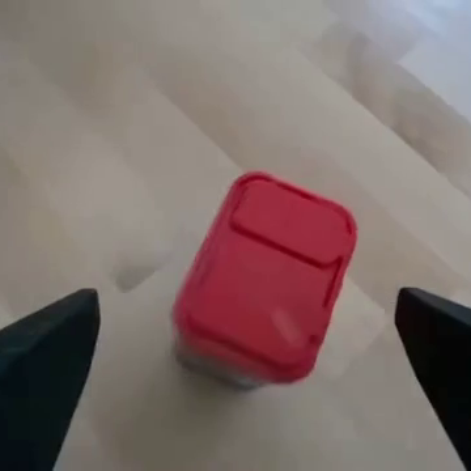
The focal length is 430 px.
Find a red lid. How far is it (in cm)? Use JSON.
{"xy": [259, 293], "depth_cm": 13.9}
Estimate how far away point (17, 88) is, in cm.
26.9
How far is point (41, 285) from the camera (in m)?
0.222
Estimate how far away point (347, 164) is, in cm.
25.7
